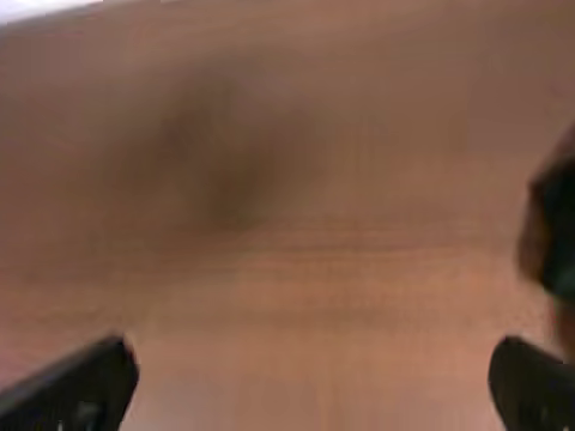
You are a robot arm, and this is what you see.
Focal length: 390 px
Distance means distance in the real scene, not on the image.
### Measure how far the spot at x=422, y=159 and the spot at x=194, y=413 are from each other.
31 cm

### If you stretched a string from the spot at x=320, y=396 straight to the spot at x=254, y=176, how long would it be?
22 cm

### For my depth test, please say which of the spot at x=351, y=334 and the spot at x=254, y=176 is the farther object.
the spot at x=254, y=176

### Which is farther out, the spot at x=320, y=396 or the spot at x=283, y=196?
the spot at x=283, y=196

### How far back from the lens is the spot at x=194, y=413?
35 cm

